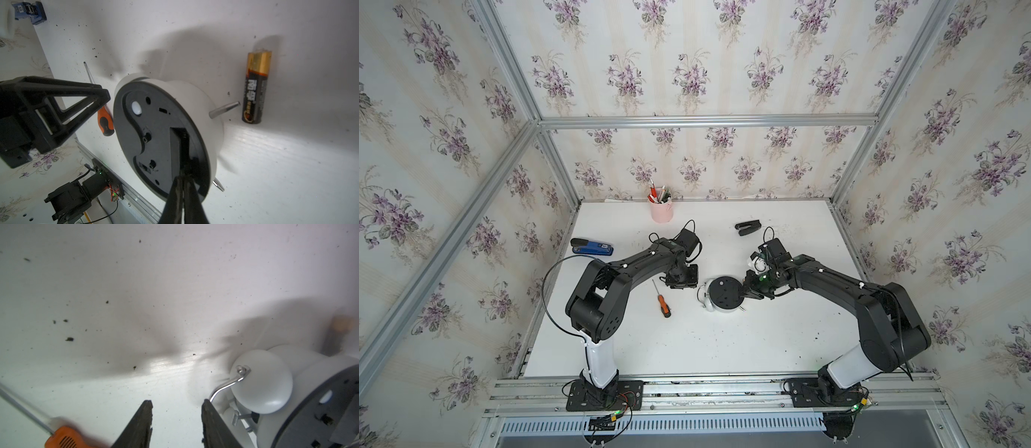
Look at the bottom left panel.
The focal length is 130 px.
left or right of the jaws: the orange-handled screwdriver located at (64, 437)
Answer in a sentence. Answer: The orange-handled screwdriver located at (64, 437) is positioned to the gripper's left.
